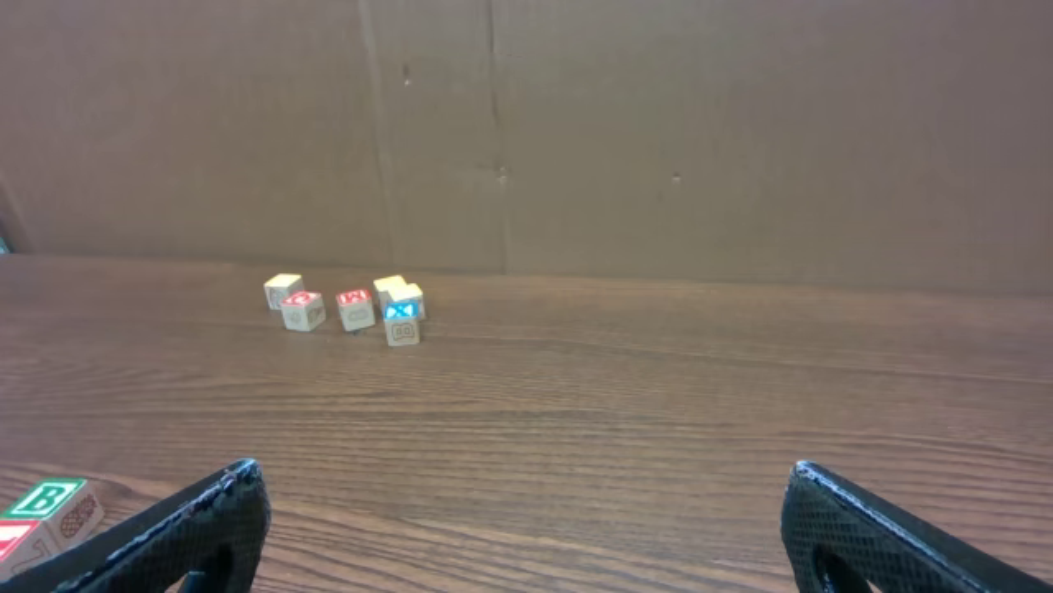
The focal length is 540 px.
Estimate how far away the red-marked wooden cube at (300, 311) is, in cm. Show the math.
True size ≈ 4.1 cm
Edge pixels: (282, 311), (324, 311)
Apparent size = 324 - 282 = 42 px
Distance = focal length * true size / apparent size = 540 * 4.1 / 42 = 52.7 cm
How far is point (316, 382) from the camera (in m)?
0.46
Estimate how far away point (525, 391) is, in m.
0.44
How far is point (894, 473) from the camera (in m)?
0.34
